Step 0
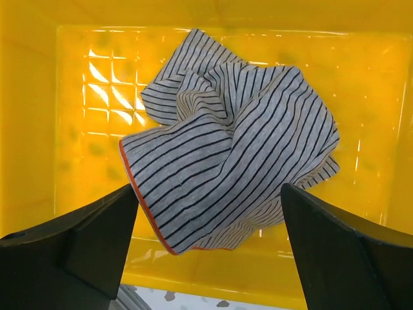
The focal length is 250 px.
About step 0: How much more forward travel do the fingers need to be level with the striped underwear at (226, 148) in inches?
roughly 0.9 inches
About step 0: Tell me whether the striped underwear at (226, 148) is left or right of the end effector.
right
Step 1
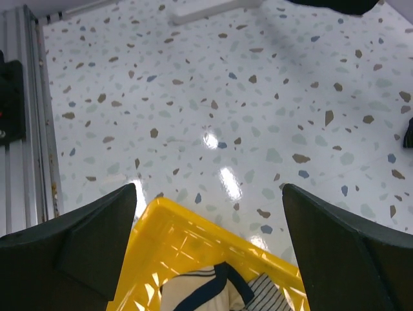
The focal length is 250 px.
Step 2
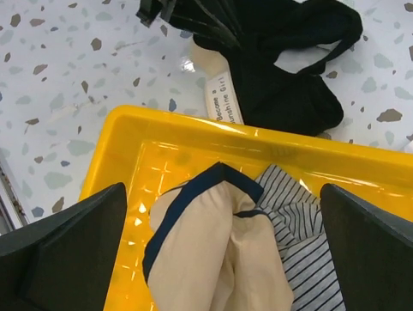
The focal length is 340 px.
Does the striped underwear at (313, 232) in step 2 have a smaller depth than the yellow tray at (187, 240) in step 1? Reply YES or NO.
YES
